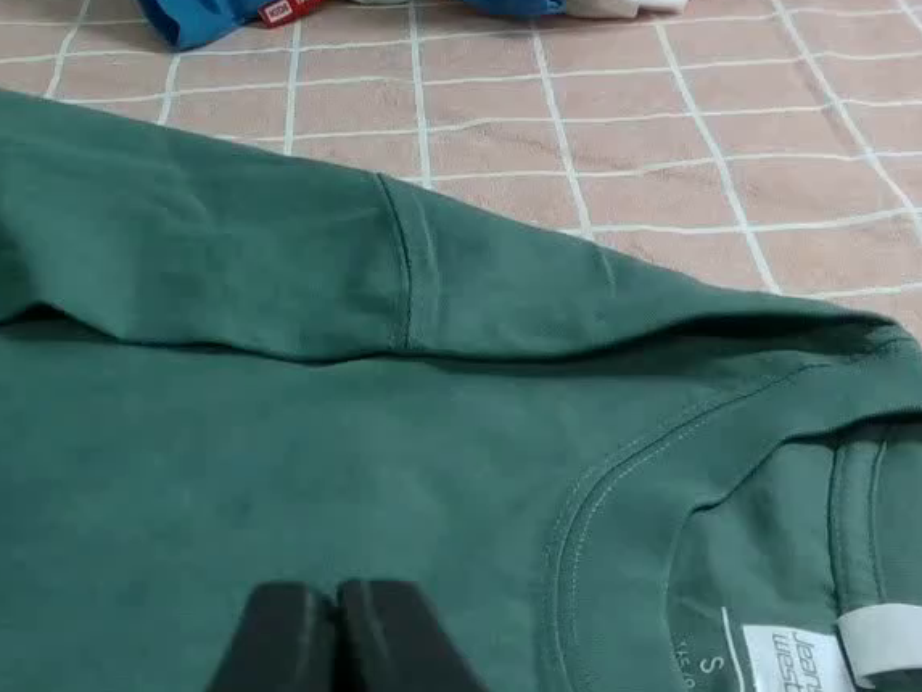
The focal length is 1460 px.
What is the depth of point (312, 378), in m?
0.40
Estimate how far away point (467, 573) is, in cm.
33.5
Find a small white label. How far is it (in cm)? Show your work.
Pixel: (797, 657)
Endpoints: (749, 667), (846, 665)
Size in the image = √((846 − 749)² + (667 − 665)²) = 97 px
True size ≈ 2.0 cm
Distance from the camera = focal length × true size / size in the image = 1460 × 2.0 / 97 = 30.1 cm
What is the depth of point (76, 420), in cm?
39.3
